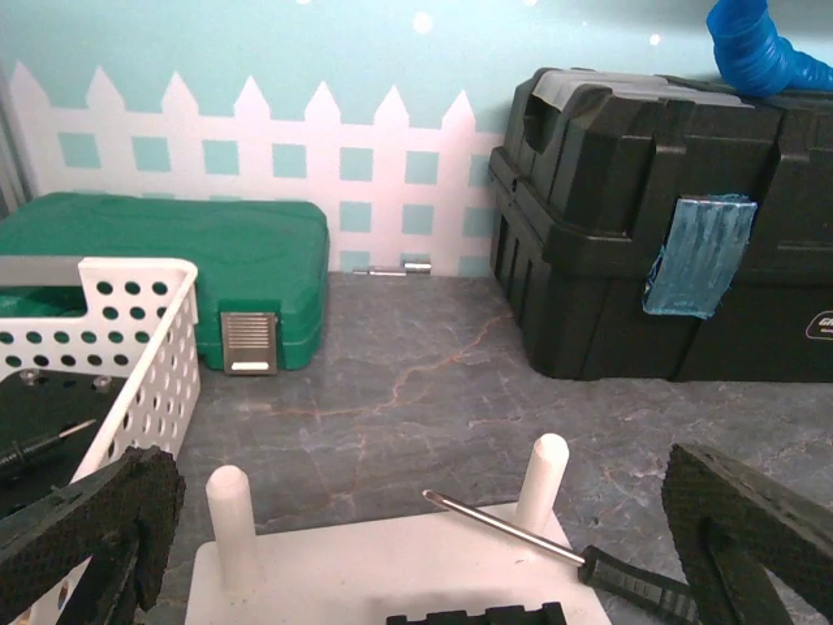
Operator: How far is the black toolbox located at (596,163) to the screwdriver located at (660,595)?
(A) 115mm
(B) 221mm
Robot: B
Operator: Check whether the white peg block located at (551,455) measures more than 26mm from side to side.
(A) No
(B) Yes
Robot: A
Operator: How far is the screwdriver located at (660,595) from me, looking through this camera?
(A) 128mm
(B) 631mm
(C) 371mm
(D) 218mm
Robot: D
Operator: What's the z-distance of the white peg block located at (551,455) from the camera?
(A) 211mm
(B) 366mm
(C) 121mm
(D) 635mm
Robot: A
